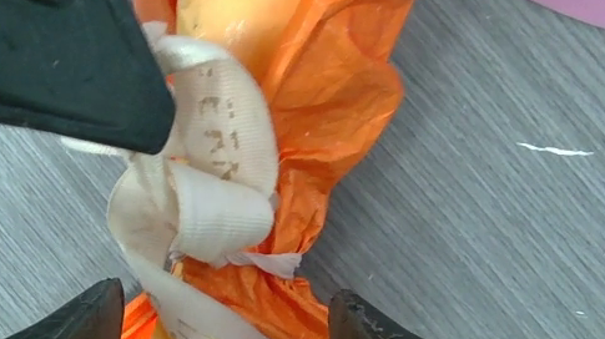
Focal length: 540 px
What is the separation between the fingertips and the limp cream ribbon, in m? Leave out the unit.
0.034
